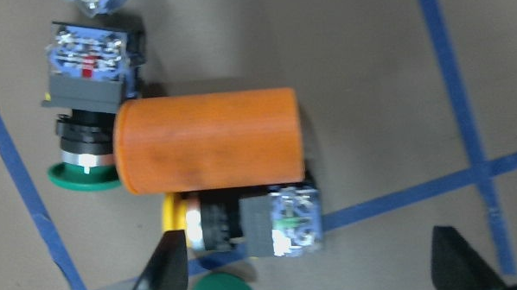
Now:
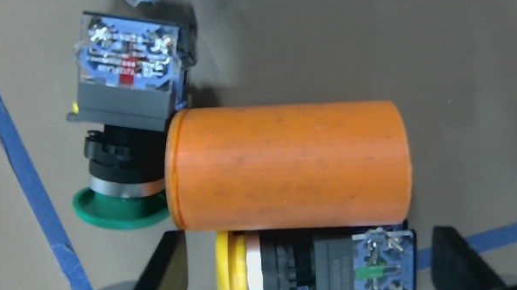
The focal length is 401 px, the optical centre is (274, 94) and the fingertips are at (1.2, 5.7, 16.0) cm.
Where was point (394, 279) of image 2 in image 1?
[306, 228]
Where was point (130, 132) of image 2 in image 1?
[91, 114]
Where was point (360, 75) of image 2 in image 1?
[275, 70]
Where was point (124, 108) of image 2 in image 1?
[86, 95]
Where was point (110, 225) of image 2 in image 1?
[77, 188]
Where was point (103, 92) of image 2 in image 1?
[69, 83]
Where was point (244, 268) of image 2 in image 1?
[186, 223]
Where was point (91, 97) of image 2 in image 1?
[59, 87]
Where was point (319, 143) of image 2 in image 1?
[230, 119]
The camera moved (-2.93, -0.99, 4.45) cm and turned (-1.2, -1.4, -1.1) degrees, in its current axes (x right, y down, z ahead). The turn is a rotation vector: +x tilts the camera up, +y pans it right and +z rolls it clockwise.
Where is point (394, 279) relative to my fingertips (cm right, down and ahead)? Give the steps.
Match in image 1: (306, 228)
Lens distortion: small
With the camera's turn undone = (306, 228) rotated by (1.2, 1.4, 1.1) degrees = (313, 220)
Parallax in x = 313 - 394 = -81 px
Pixels from centre = 313 - 274 = 39 px
Depth = (focal length * move right - pixels from centre * move ahead) / parallax = (401 * (-2.93) - 39 * 4.45) / (-81) = (-1174.93 - 173.55) / (-81) = -1348.48 / (-81) = 16.6 cm
Right of the camera = (x - centre x) * depth / focal length = (394 - 274) * 16.6 / 401 = 5.0 cm
Down from the camera = (y - centre y) * depth / focal length = (279 - 94) * 16.6 / 401 = 7.7 cm
From the fingertips = (right, down, depth) - fingertips = (5.0, 7.7, 16.6) - (1.2, 5.7, 16.0) = (3.8, 2.0, 0.6) cm
Would closing now pinch that exact spot? no
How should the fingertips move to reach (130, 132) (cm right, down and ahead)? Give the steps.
Match in image 1: (91, 114)
Lens distortion: small
With the camera's turn undone = (91, 114) rotated by (1.2, 1.4, 1.1) degrees = (103, 102)
Parallax in y = 102 - 132 = -30 px
Pixels from centre = 102 - 94 = 8 px
Depth = (focal length * move down - pixels from centre * move ahead) / parallax = (401 * (-0.99) - 8 * 4.45) / (-30) = (-396.99 - 35.6) / (-30) = -432.59 / (-30) = 14.4 cm
Right of the camera = (x - centre x) * depth / focal length = (130 - 274) * 14.4 / 401 = -5.2 cm
Down from the camera = (y - centre y) * depth / focal length = (132 - 94) * 14.4 / 401 = 1.4 cm
From the fingertips = (right, down, depth) - fingertips = (-5.2, 1.4, 14.4) - (1.2, 5.7, 16.0) = (-6.4, -4.3, -1.6) cm
Would closing now pinch that exact spot? no
